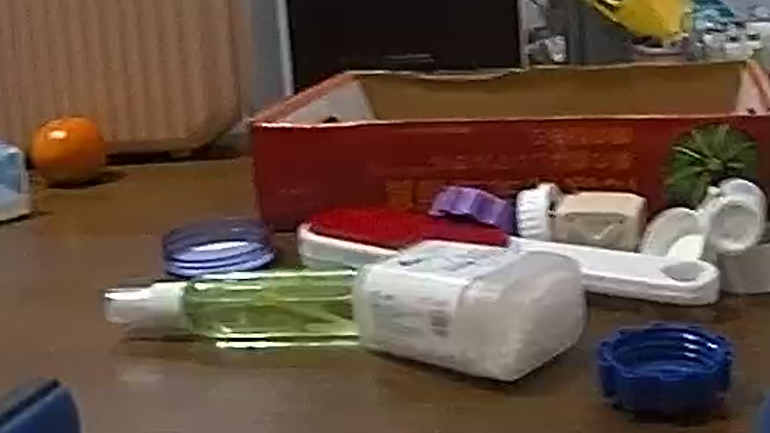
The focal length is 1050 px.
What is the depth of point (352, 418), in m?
0.405
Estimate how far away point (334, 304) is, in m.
0.483
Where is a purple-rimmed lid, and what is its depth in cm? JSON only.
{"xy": [455, 205], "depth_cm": 56.2}
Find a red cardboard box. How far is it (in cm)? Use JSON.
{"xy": [368, 135], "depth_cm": 64.3}
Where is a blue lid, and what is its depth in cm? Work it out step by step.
Location: (657, 369)
Edge pixels: (598, 369), (731, 369)
Size in the image = 731 - 598 = 133 px
Physical size ≈ 5.2 cm
Distance = focal length * physical size / size in the image = 1050 * 5.2 / 133 = 41.1 cm
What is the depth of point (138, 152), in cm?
91.2
